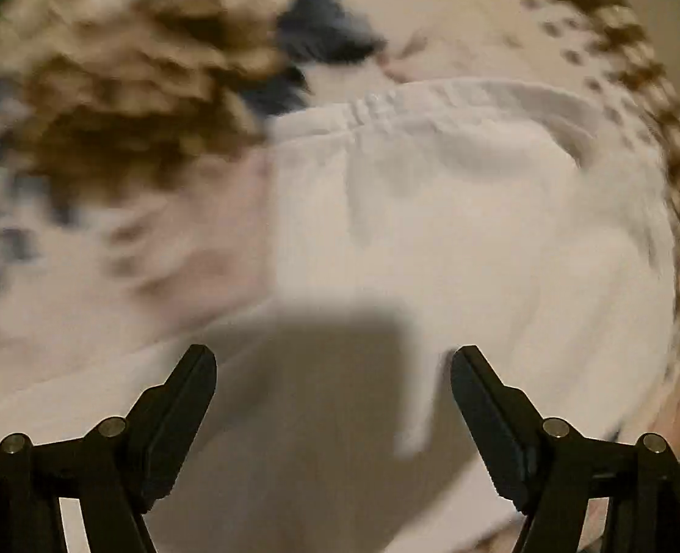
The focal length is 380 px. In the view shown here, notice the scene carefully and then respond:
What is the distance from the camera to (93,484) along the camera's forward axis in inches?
1.98

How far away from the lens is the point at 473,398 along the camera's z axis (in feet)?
0.307

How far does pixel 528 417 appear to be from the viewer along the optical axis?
0.075 meters

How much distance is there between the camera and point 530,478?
0.204 feet

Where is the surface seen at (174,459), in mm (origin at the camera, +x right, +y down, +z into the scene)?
(-38, 43, 74)

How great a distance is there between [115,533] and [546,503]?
7.1cm

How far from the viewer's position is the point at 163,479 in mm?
67

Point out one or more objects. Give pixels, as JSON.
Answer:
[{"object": "pants", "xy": [487, 215]}]

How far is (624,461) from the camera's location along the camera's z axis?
0.054m

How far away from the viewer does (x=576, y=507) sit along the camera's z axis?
4.6cm

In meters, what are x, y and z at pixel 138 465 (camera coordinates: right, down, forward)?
(-0.040, 0.039, 0.061)

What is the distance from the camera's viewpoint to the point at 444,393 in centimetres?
11.5
